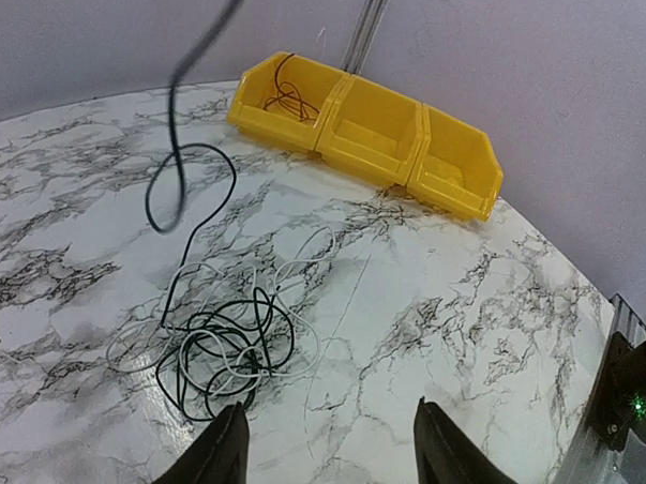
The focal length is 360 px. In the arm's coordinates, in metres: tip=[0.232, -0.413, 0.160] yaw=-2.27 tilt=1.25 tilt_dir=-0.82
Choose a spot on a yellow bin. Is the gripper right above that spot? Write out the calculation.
Yellow bin: at (276, 122)
Where the gripper would land: (256, 478)
Error right in the image ≈ -0.027 m (measured parallel to the ground, though from here the point appears right of the landing spot)
Error up in the image ≈ 0.374 m
Image right, in the arm's axes = (cos(yaw), sin(yaw)) = (cos(-2.27), sin(-2.27)) = (-0.644, -0.765)
Image up, in the arm's axes = (-sin(yaw), cos(yaw)) = (0.765, -0.644)
Move = error right × image right + error up × image up = -0.027 × (-0.644, -0.765) + 0.374 × (0.765, -0.644) = (0.303, -0.220) m
Goal = tip + move = (0.232, -0.413) + (0.303, -0.220) = (0.535, -0.633) m
Distance to move = √(0.303² + (-0.220)²) = 0.374 m
Lined up (within 0.02 m)? 0.374 ≥ 0.02, so no
